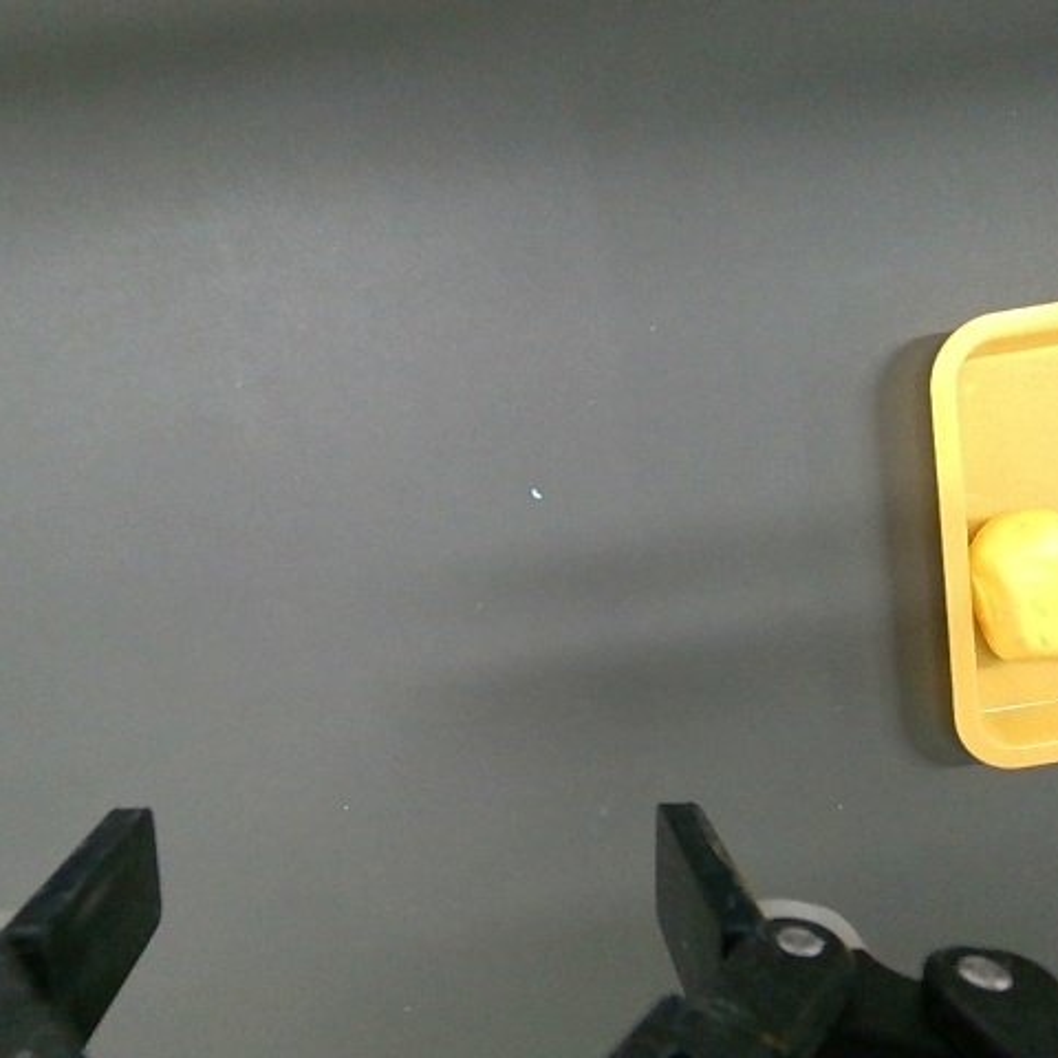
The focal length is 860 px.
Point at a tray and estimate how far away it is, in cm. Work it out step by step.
Pixel: (1045, 391)
Endpoints: (1045, 305), (1045, 761)
Apparent span = 761 - 305 = 456 px
True span ≈ 26.4 cm
Depth = focal length × true span / apparent span = 860 × 26.4 / 456 = 49.8 cm
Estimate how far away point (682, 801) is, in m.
0.533
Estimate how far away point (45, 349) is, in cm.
48.5
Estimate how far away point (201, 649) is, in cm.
51.4
